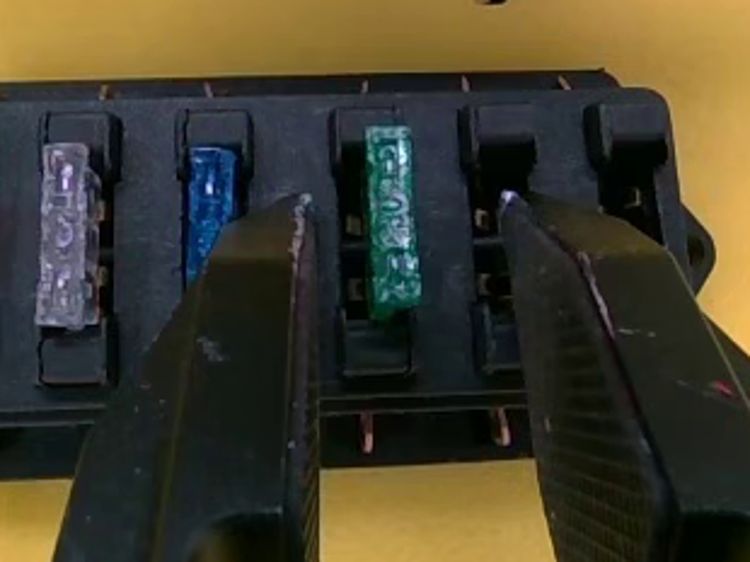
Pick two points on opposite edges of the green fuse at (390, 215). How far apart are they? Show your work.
Physical size: about 2.1 cm
Endpoints: (386, 124), (396, 310)
Size in the image = sqrt((396 - 386)^2 + (310 - 124)^2) = 186 px
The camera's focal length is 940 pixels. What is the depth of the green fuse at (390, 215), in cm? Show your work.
Distance from the camera = focal length * physical size / size in the image = 940 * 2.1 / 186 = 10.6 cm
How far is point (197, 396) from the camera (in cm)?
6.6
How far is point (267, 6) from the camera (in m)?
0.141
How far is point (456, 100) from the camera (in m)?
0.114
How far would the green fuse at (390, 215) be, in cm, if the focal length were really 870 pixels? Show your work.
Distance from the camera = focal length * physical size / size in the image = 870 * 2.1 / 186 = 9.8 cm
